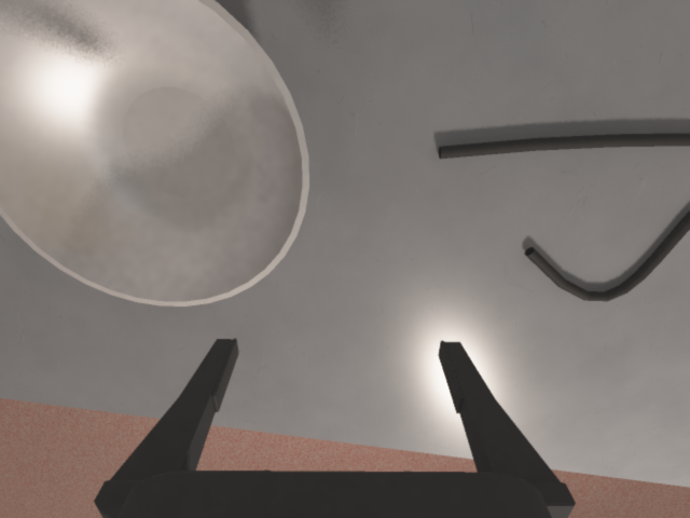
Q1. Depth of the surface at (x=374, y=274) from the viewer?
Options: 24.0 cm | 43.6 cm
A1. 24.0 cm

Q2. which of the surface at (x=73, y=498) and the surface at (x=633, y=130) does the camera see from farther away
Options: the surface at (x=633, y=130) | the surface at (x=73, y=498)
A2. the surface at (x=73, y=498)

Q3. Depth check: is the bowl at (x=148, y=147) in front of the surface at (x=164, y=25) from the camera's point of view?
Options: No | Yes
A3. No

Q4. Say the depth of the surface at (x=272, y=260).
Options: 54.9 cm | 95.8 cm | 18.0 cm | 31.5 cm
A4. 18.0 cm

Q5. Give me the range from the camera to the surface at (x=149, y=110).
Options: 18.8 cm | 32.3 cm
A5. 18.8 cm

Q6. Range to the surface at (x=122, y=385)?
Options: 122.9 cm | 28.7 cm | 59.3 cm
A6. 28.7 cm

